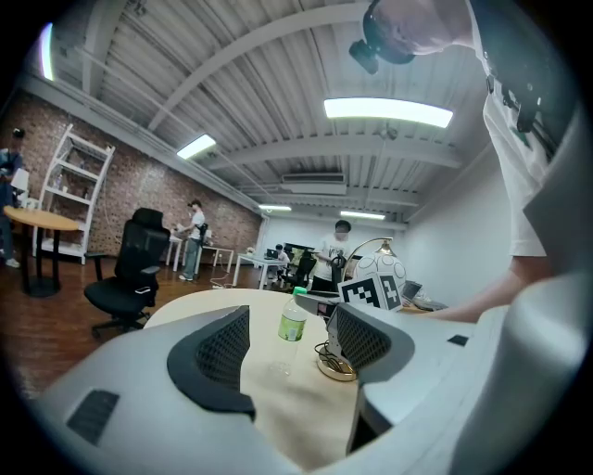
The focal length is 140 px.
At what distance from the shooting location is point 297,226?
5570 millimetres

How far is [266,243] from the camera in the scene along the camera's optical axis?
6.038 m

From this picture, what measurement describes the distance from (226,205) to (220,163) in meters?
1.930

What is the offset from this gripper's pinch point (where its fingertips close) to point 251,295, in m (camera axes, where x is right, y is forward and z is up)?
(-0.268, 0.711, -0.330)

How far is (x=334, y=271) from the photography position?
1491mm

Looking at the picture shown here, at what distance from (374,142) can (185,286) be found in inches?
162.04

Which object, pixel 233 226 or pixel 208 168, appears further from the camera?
pixel 233 226

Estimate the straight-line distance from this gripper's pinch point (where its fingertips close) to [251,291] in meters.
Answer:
0.883

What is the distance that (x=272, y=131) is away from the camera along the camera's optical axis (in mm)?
2161

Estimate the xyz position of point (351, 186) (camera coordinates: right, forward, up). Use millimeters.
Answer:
(1626, 3586, 1325)

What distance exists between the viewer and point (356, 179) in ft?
10.443

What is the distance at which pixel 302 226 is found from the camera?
5.501 m

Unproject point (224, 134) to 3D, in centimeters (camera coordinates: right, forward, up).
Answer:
(-138.1, 230.8, 204.6)

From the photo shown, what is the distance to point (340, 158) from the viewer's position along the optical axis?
2.542 metres

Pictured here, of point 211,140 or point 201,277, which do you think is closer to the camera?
point 211,140

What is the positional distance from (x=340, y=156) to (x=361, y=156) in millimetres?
419

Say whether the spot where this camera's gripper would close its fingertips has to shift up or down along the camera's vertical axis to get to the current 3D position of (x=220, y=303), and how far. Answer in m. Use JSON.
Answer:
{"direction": "down", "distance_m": 0.286}

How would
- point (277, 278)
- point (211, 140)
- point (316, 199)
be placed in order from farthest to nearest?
point (316, 199)
point (277, 278)
point (211, 140)

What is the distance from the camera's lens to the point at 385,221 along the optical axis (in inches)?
180.74

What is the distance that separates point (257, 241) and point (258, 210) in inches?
57.97

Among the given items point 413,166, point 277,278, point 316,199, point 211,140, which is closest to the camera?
point 211,140

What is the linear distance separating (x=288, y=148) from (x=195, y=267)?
3.384 metres

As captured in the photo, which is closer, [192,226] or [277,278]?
[192,226]

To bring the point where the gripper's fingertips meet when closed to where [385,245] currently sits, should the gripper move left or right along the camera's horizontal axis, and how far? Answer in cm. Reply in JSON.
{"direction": "right", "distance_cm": 24.2}

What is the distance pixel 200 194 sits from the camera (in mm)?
3657

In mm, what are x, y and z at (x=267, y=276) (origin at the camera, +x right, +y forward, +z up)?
(-767, 4062, -1240)

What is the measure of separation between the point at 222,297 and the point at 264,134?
2753 mm
